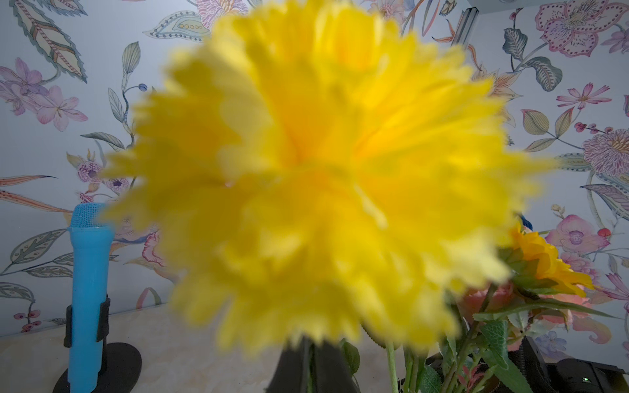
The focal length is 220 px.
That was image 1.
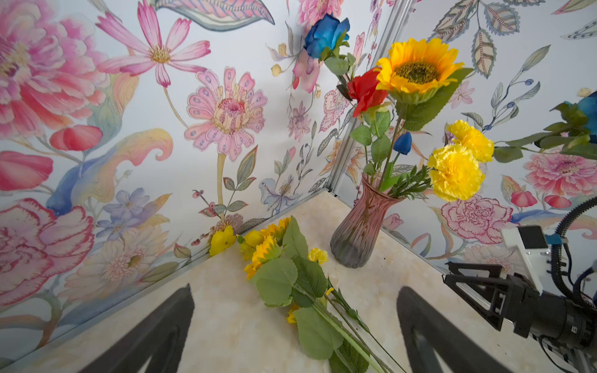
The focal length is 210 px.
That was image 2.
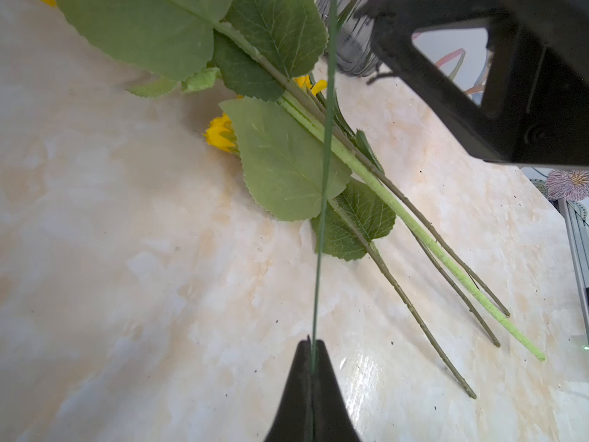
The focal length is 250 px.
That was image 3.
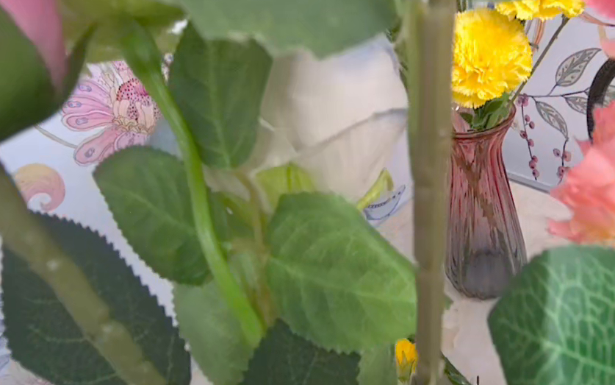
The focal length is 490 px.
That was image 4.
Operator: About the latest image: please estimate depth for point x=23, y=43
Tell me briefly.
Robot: The estimated depth of point x=23, y=43 from the camera is 83 mm.
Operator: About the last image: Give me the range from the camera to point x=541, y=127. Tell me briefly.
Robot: The distance between the lens and point x=541, y=127 is 737 mm.
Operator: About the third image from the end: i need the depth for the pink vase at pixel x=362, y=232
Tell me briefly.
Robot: Looking through the camera, the pink vase at pixel x=362, y=232 is about 483 mm away.
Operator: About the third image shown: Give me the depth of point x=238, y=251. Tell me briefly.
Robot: Point x=238, y=251 is at a depth of 167 mm.
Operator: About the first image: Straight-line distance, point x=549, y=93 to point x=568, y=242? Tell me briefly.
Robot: Point x=568, y=242 lies at a distance from point x=549, y=93 of about 370 mm.
